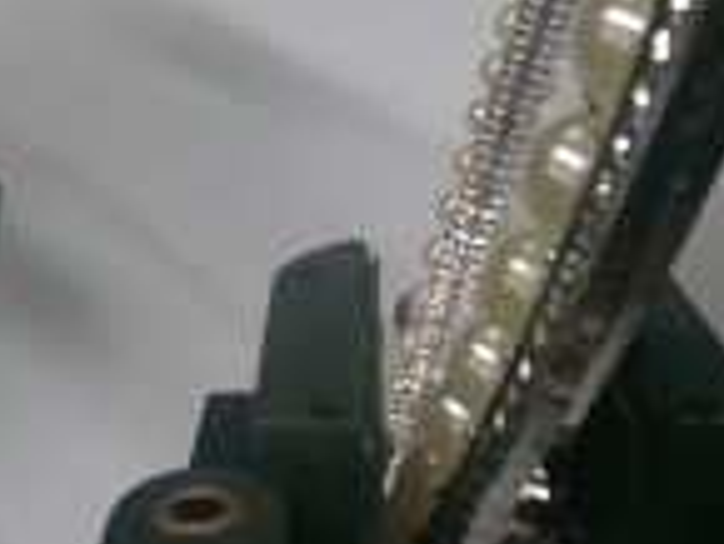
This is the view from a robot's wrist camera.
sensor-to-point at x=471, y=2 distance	26.7 cm
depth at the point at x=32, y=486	19.3 cm
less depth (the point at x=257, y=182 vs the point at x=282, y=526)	the point at x=282, y=526
